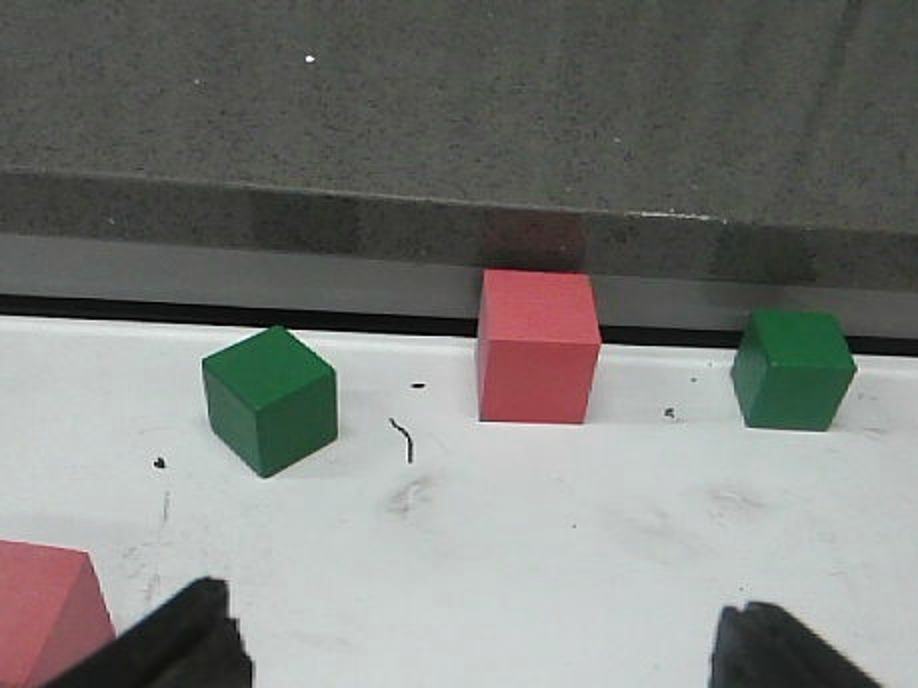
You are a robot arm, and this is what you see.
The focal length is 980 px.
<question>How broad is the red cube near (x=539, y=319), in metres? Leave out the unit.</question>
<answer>0.062</answer>
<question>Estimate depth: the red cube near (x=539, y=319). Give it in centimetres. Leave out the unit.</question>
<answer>51.7</answer>
